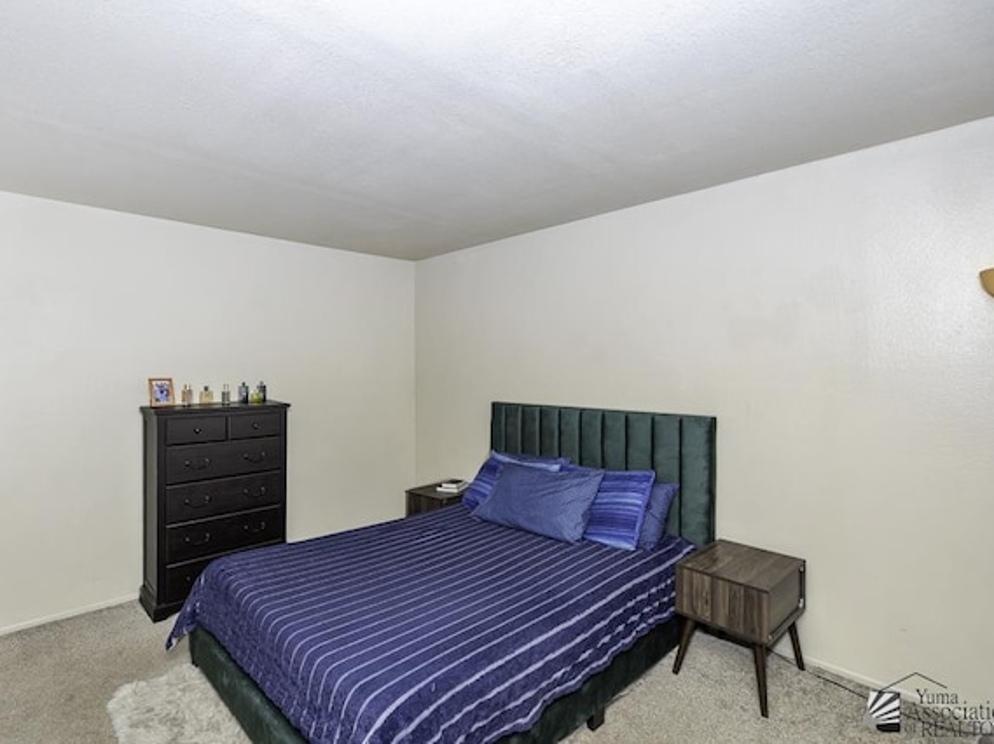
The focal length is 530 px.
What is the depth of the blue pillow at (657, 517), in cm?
296.9
